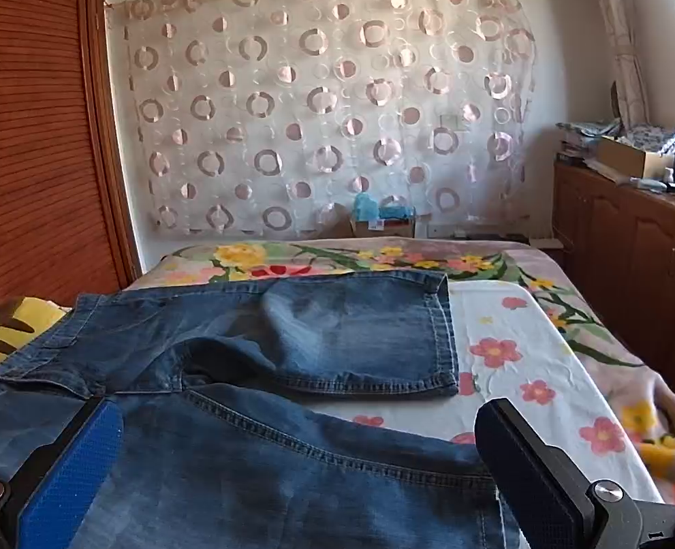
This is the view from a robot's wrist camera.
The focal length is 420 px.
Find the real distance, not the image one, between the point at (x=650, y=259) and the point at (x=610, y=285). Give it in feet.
1.0
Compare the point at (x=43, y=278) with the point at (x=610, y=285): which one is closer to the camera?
point at (x=43, y=278)
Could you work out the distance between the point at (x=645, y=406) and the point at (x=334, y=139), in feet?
6.4
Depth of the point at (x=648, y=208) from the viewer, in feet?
4.1
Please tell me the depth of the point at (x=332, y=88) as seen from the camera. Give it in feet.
6.8
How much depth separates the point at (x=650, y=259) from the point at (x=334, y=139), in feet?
3.0
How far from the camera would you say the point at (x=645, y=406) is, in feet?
1.6
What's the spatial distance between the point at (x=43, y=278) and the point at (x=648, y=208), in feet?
6.7
